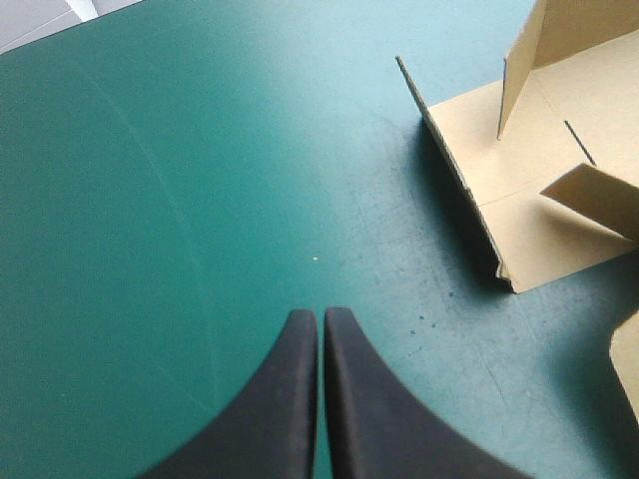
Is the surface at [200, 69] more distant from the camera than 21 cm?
Yes
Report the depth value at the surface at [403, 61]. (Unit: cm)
Roughly 45.2 cm.
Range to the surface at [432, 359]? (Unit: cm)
It's about 37.3 cm away.
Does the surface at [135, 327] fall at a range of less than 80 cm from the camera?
Yes
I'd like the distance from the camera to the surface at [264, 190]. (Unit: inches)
Somewhere near 17.1 in.
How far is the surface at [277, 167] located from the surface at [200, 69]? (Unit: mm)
Looks like 137 mm.
